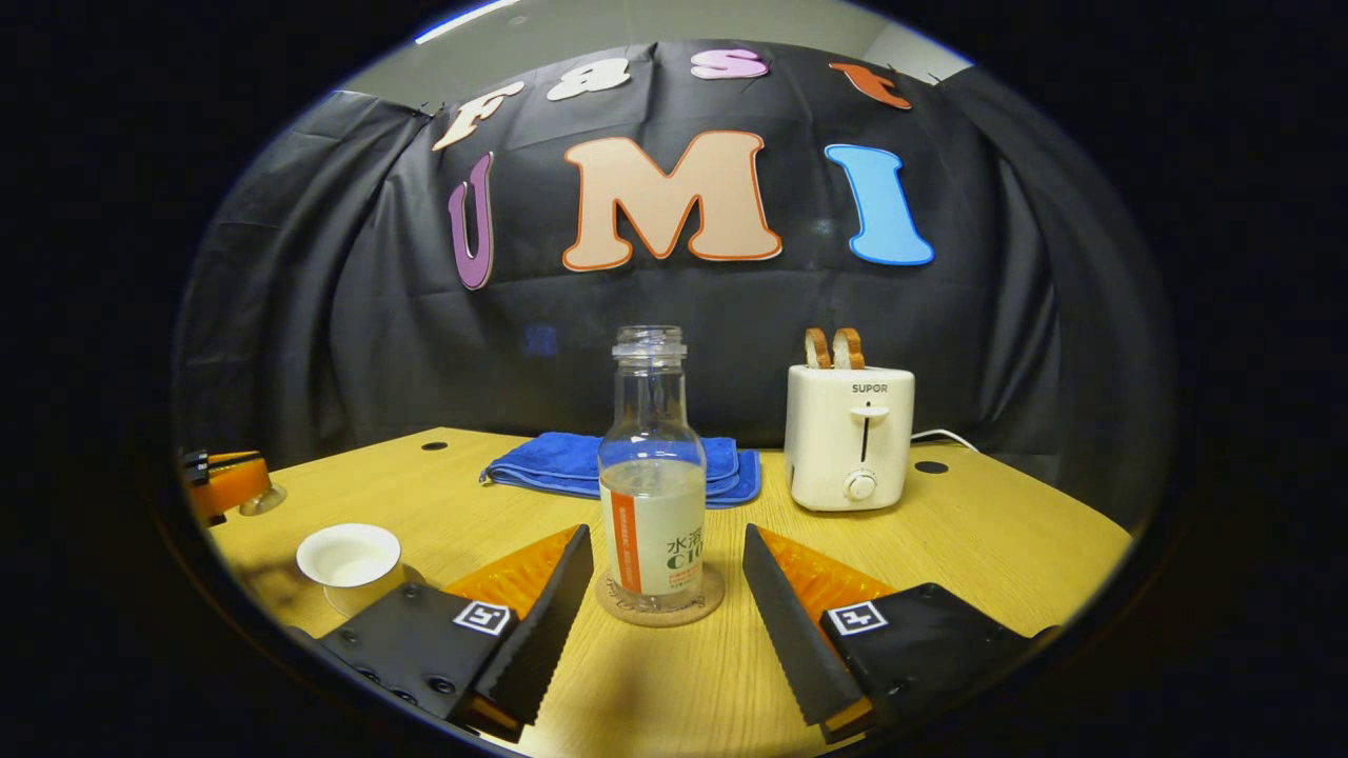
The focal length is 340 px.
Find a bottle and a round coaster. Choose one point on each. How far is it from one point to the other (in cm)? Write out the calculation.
Bottle: at (653, 456), depth ≈ 16.3 cm
Round coaster: at (629, 614), depth ≈ 17.0 cm
Gap in the image plane ≈ 12.9 cm
Depth gap = 17.0 − 16.3 = 0.7 cm
Total distance = √(gap in the image plane² + depth gap²) = √(12.9² + 0.7²) = 12.9 cm
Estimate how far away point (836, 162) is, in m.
0.430
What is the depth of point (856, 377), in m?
0.281
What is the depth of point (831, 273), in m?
0.479
